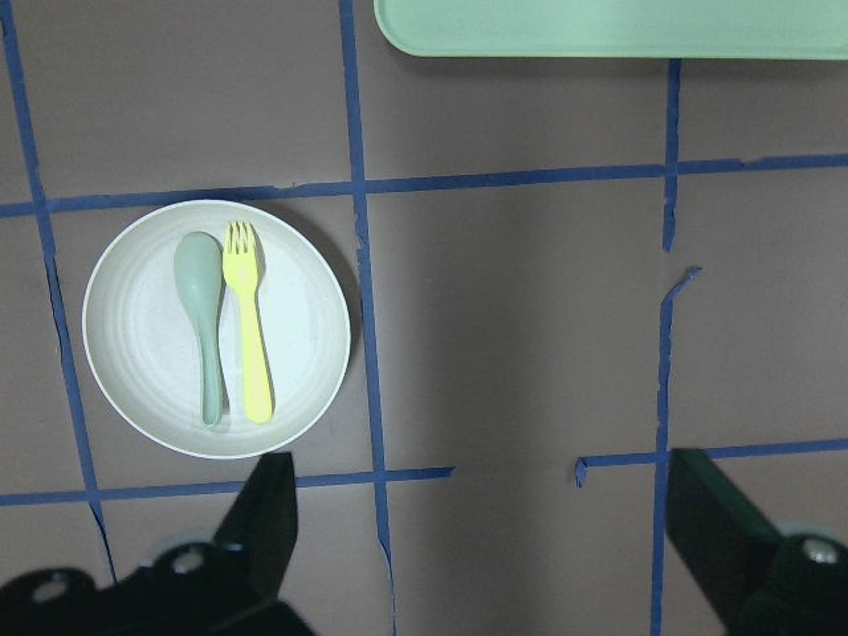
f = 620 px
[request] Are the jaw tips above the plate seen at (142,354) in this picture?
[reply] no
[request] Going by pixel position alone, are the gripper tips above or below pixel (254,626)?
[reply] above
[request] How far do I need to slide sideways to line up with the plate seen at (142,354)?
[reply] 24.7 cm left
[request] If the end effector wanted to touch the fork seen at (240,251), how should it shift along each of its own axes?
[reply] 16.2 cm left, 2.3 cm up, 30.7 cm forward
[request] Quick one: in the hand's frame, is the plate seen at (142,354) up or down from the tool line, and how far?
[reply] 5.8 cm down
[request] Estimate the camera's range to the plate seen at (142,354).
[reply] 48.5 cm
